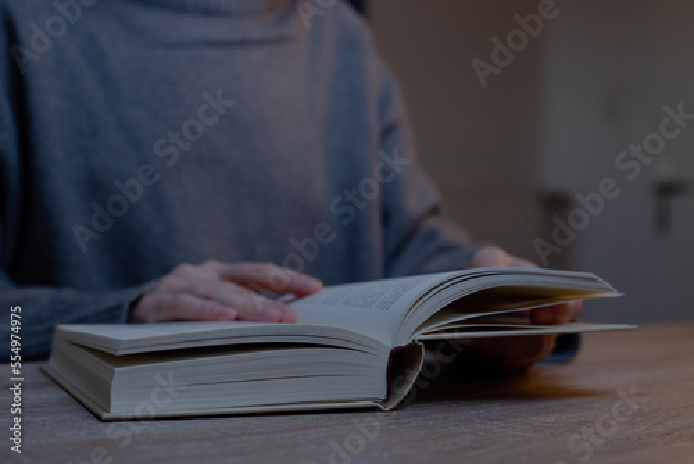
Input: What depth does the camera see point (22, 338) at? Use centimeters. Number only.
Output: 71.5
Input: The open book seen at (311, 348) is how far from the camera? Use centimeters. Number only.
Output: 52.8
Input: If I'm looking through this camera, how far away is point (18, 313)? Use centimeters. Number only.
Output: 72.1
Input: I need the actual distance from point (22, 338) to the open book seen at (311, 348), not the on-screen one. Use centimeters. Number only.
Output: 27.4
Input: How far does point (307, 363) lie from the point of view of this shot? Use centimeters. Number only.
Output: 52.6
Input: Can you tell how far point (312, 373) is from the camera? Use centimeters. Number only.
Output: 52.7
